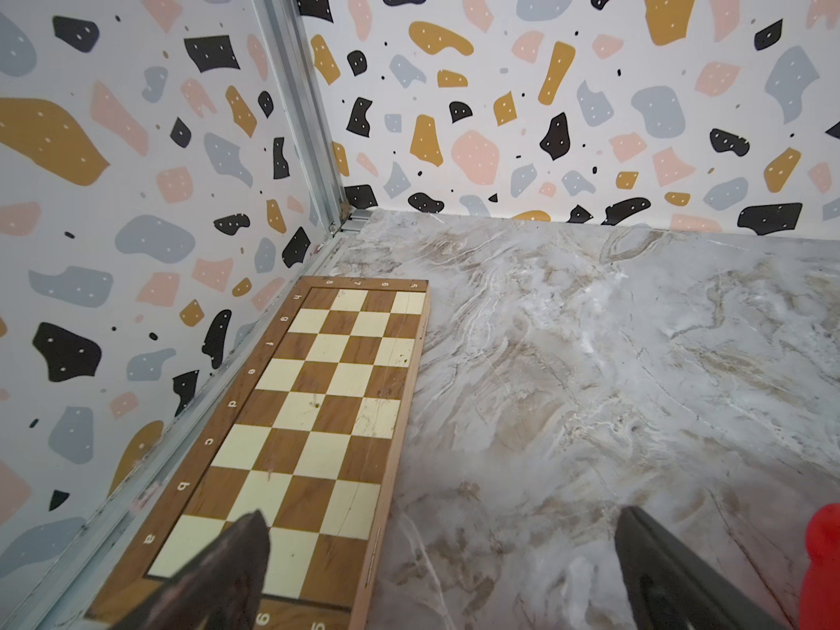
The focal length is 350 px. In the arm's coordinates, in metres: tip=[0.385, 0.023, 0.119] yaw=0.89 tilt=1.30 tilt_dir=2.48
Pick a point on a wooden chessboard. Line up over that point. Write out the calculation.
Wooden chessboard: at (294, 453)
Where the gripper would land: (457, 623)
Offset right in the picture ~ -0.090 m
Offset up in the picture ~ 0.068 m
Picture right, in the arm's axes = (cos(yaw), sin(yaw)) = (cos(0.89), sin(0.89)) = (0.629, 0.777)
Picture up, in the arm's axes = (-sin(yaw), cos(yaw)) = (-0.777, 0.629)
Move = offset right * picture right + offset up * picture up = -0.090 * (0.629, 0.777) + 0.068 * (-0.777, 0.629) = (-0.109, -0.027) m
New position = tip + move = (0.385, 0.023) + (-0.109, -0.027) = (0.276, -0.004) m
Distance to move = sqrt((-0.109)**2 + (-0.027)**2) = 0.112 m
Lined up to begin with (within 0.02 m)? 0.112 >= 0.02, so no
